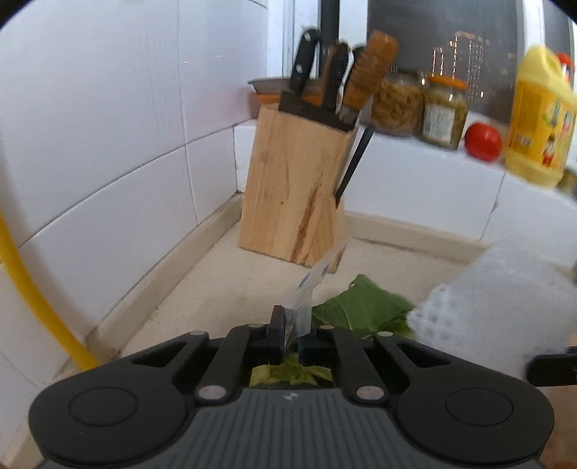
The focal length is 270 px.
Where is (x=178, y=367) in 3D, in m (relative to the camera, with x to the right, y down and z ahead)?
(-0.033, 0.034, 0.069)

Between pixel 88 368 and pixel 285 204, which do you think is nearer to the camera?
pixel 88 368

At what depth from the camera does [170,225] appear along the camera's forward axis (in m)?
0.326

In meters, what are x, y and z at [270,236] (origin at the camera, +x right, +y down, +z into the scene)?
(-0.027, -0.020, 0.375)

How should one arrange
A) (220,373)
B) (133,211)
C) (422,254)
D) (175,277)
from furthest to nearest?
(422,254)
(175,277)
(133,211)
(220,373)

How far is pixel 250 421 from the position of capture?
4.8cm

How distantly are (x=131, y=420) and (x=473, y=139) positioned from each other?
0.471 meters

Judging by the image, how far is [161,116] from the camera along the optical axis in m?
0.255

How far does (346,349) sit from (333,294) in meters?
0.258

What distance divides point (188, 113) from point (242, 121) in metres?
0.146

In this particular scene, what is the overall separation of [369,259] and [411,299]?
9.5 cm

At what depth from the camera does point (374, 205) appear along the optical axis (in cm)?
41.8

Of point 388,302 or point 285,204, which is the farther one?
point 285,204

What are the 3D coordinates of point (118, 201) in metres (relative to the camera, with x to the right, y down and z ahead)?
(-0.178, -0.051, 0.233)

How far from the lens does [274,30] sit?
1.273 ft

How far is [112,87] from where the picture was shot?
0.178 m

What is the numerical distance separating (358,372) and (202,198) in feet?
1.204

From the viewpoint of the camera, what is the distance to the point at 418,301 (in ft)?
1.087

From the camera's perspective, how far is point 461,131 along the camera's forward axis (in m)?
0.331

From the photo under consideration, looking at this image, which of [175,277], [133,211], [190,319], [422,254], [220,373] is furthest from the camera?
[422,254]

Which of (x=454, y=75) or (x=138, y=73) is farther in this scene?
(x=454, y=75)

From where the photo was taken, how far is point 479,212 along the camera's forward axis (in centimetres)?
35.4

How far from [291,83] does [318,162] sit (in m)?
0.102
